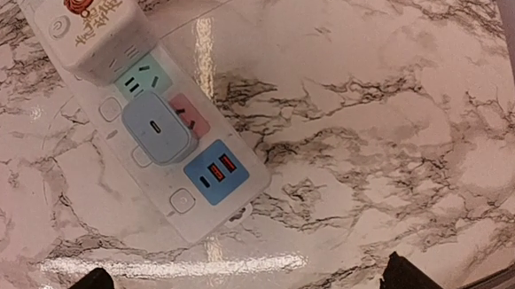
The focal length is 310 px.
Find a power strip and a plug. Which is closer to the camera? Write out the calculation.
Power strip: at (191, 164), depth ≈ 20.8 cm
Plug: at (151, 120), depth ≈ 16.7 cm
Compare the depths: 16.7 < 20.8
Closer to the camera: plug
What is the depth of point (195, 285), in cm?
23.1
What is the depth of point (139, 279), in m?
0.229
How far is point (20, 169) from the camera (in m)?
0.230
